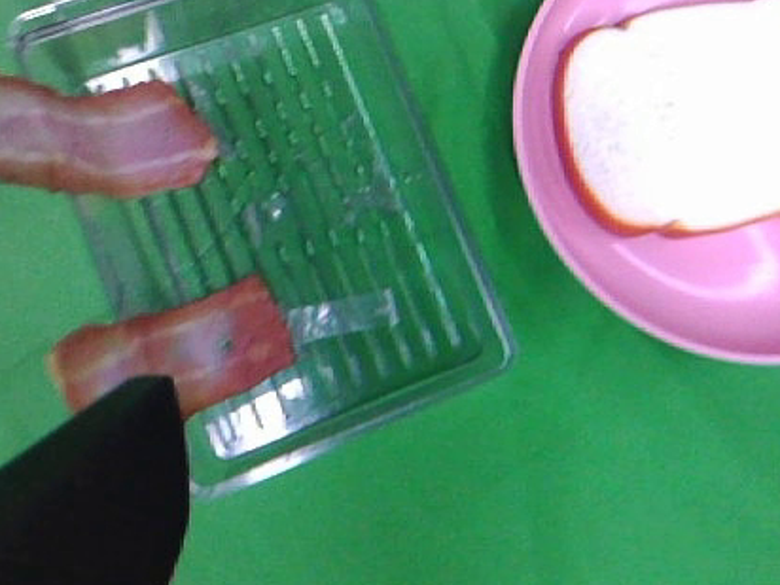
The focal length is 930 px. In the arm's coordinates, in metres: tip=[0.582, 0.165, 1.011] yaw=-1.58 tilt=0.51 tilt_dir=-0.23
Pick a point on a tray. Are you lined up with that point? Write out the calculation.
Tray: at (322, 199)
Going straight down, the gripper lands at: (397, 350)
Gap right in the picture ≈ -0.034 m
Gap up in the picture ≈ 0.065 m
Picture right, in the arm's axes = (cos(yaw), sin(yaw)) = (cos(-1.58), sin(-1.58)) = (-0.009, -1.000)
Picture up, in the arm's axes = (-sin(yaw), cos(yaw)) = (1.000, -0.009)
Move = gap right · picture right + gap up · picture up = -0.034 · (-0.009, -1.000) + 0.065 · (1.000, -0.009) = (0.065, 0.033) m
New position = tip + move = (0.582, 0.165) + (0.065, 0.033) = (0.647, 0.198) m
Distance to move = √(0.065² + 0.033²) = 0.073 m
Lined up (within 0.02 m)? 0.073 ≥ 0.02, so no
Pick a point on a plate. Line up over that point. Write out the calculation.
Plate: at (773, 290)
Going straight down, the gripper lands at: (397, 350)
Gap right in the picture ≈ 0.167 m
Gap up in the picture ≈ 0.030 m
Picture right, in the arm's axes = (cos(yaw), sin(yaw)) = (cos(-1.58), sin(-1.58)) = (-0.009, -1.000)
Picture up, in the arm's axes = (-sin(yaw), cos(yaw)) = (1.000, -0.009)
Move = gap right · picture right + gap up · picture up = 0.167 · (-0.009, -1.000) + 0.030 · (1.000, -0.009) = (0.028, -0.167) m
New position = tip + move = (0.582, 0.165) + (0.028, -0.167) = (0.610, -0.002) m
Distance to move = √(0.028² + (-0.167)²) = 0.169 m
Lined up before the move (within 0.02 m)? 0.169 ≥ 0.02, so no
